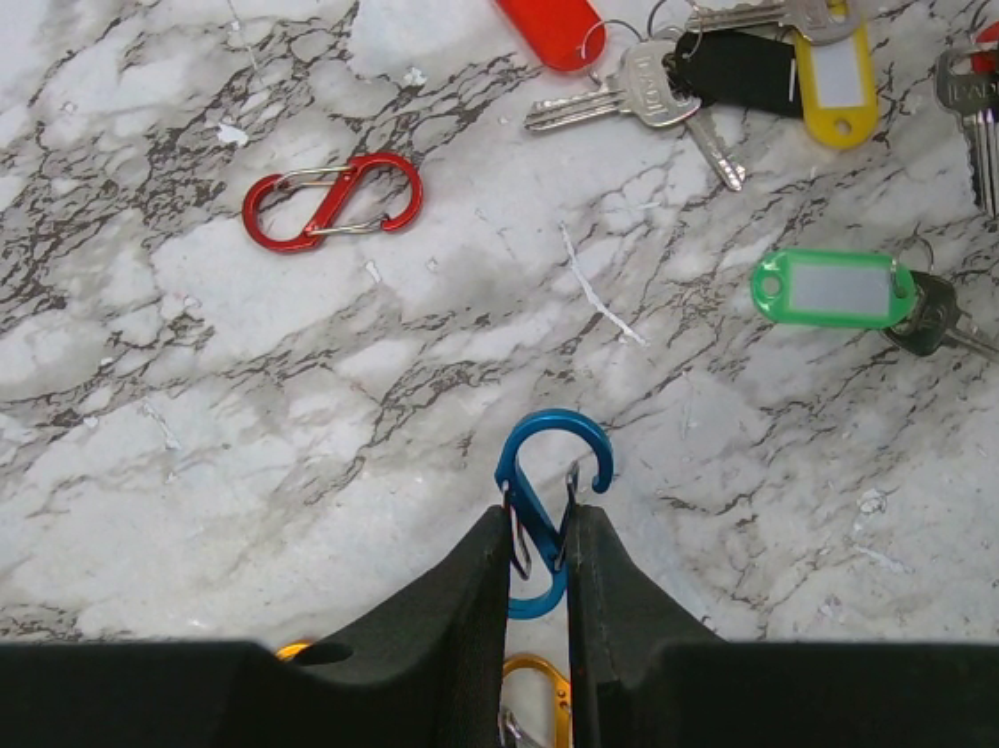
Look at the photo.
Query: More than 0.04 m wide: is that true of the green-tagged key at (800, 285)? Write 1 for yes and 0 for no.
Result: 0
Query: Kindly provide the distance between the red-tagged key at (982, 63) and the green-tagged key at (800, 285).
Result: 0.092 m
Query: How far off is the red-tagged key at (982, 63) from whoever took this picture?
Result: 0.214 m
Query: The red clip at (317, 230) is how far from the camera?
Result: 0.195 m
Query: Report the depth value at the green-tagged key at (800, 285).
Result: 0.207 m
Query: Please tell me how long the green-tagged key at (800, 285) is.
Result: 0.050 m
